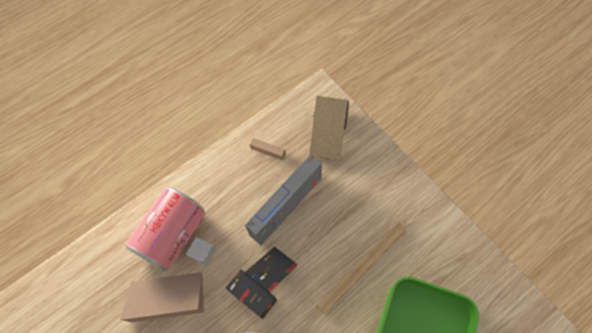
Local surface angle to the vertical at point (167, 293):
55 degrees
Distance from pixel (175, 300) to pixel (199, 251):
78 millimetres
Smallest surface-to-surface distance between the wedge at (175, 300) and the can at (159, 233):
14 millimetres
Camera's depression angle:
66 degrees
